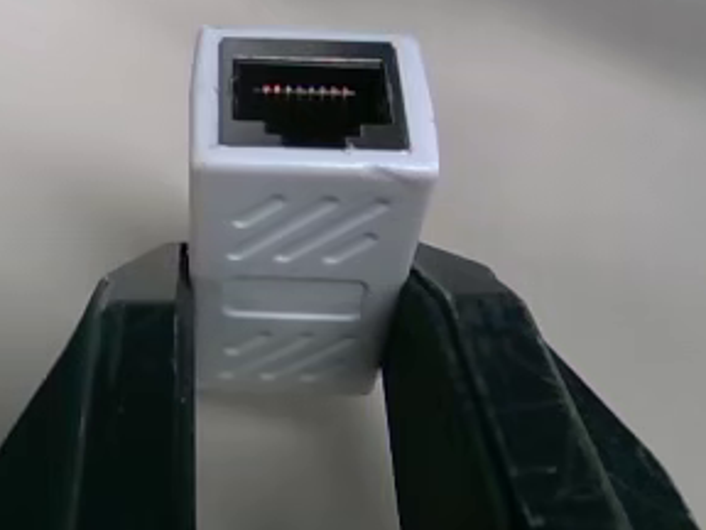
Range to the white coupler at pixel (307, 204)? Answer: Approximately 8.2 cm.
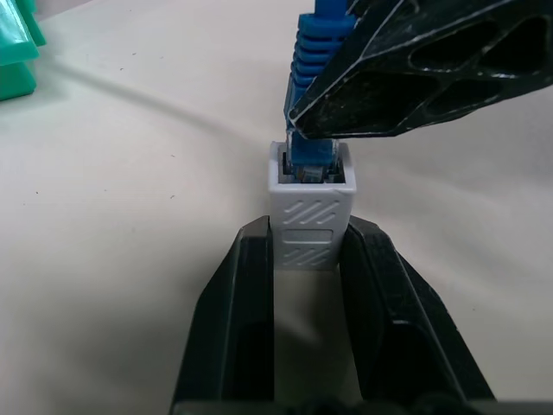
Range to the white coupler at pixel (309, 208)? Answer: Approximately 8.1 cm.
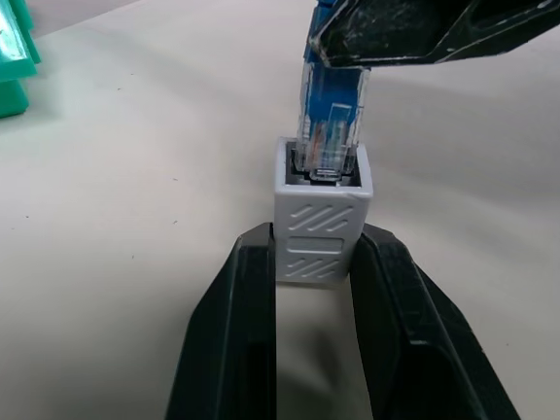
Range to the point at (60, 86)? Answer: Approximately 18.2 cm.
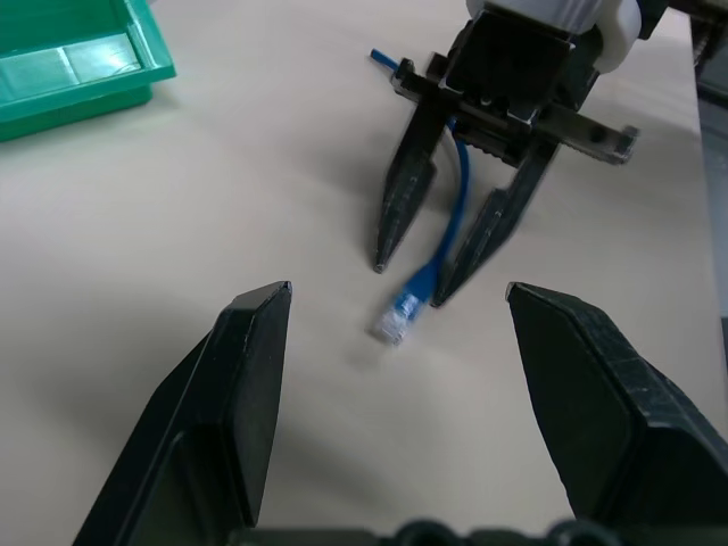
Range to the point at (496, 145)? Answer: Approximately 17.8 cm.
